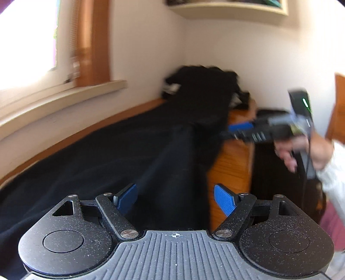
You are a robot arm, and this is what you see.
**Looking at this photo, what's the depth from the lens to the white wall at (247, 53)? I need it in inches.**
27.3

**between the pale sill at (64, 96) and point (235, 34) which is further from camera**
point (235, 34)

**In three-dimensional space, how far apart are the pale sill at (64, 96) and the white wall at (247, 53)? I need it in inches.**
33.3

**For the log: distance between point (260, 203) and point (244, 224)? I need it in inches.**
1.0

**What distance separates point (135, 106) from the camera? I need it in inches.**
21.4

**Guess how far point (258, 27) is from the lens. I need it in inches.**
23.1

